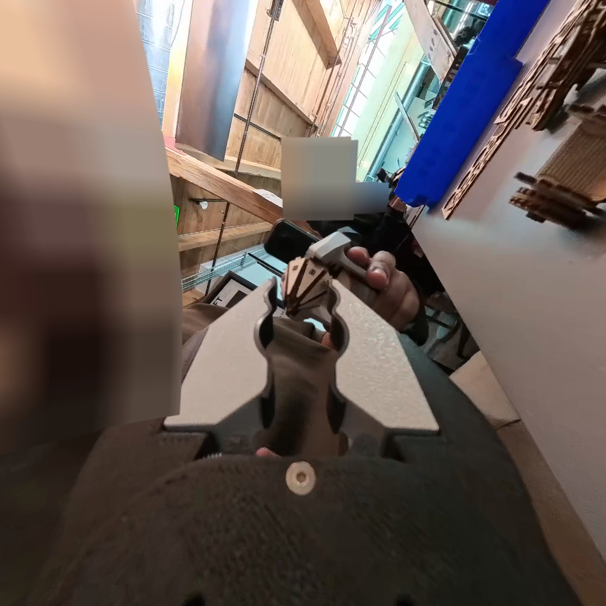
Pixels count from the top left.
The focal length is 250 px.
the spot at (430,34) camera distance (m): 1.04
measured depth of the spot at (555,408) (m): 0.10
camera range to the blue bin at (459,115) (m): 0.52
